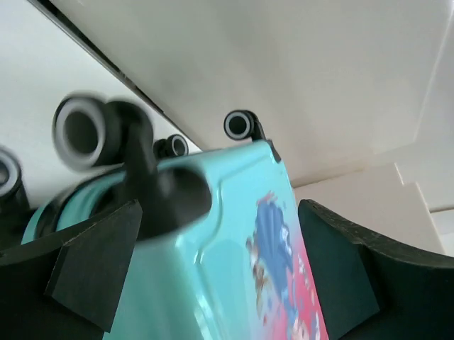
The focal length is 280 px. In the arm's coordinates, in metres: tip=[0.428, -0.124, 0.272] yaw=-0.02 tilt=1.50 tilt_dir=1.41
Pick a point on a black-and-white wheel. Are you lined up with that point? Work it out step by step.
Black-and-white wheel: at (84, 134)
Spot straight below the gripper: (153, 218)
Gap right in the image ≈ -0.035 m
Gap up in the image ≈ 0.053 m
Image right, in the arm's axes = (cos(yaw), sin(yaw)) = (cos(-0.02), sin(-0.02)) = (1.000, -0.020)
Image up, in the arm's axes = (-sin(yaw), cos(yaw)) = (0.020, 1.000)
Move = gap right × image right + gap up × image up = -0.035 × (1.000, -0.020) + 0.053 × (0.020, 1.000) = (-0.034, 0.054) m
New position = tip + move = (0.428, -0.124) + (-0.034, 0.054) = (0.394, -0.070) m
Length of the move = √((-0.034)² + 0.054²) = 0.064 m
Lined up (within 0.02 m)? 0.064 ≥ 0.02, so no
